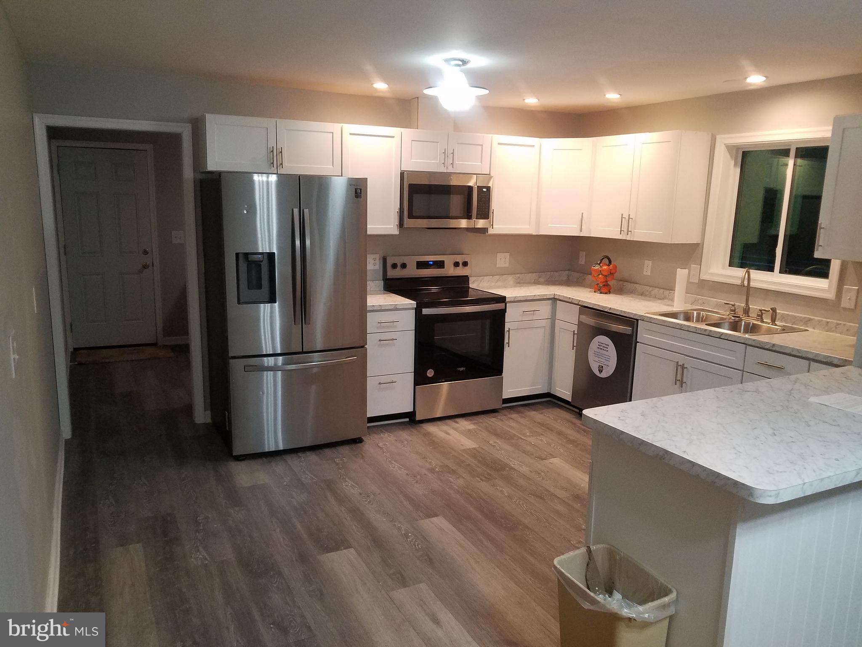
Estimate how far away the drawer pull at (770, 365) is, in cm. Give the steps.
Edge pixels: (756, 362), (784, 368)
Physical span: about 15.5 cm
Apparent span = sqrt((784 - 756)^2 + (368 - 362)^2) = 29 px
Focal length: about 650 px
Depth = focal length * physical span / apparent span = 650 * 15.5 / 29 = 347.4 cm
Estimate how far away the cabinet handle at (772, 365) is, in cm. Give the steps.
Edge pixels: (756, 362), (785, 368)
Physical span: about 16.0 cm
Apparent span = sqrt((785 - 756)^2 + (368 - 362)^2) = 30 px
Depth = focal length * physical span / apparent span = 650 * 16.0 / 30 = 346.7 cm
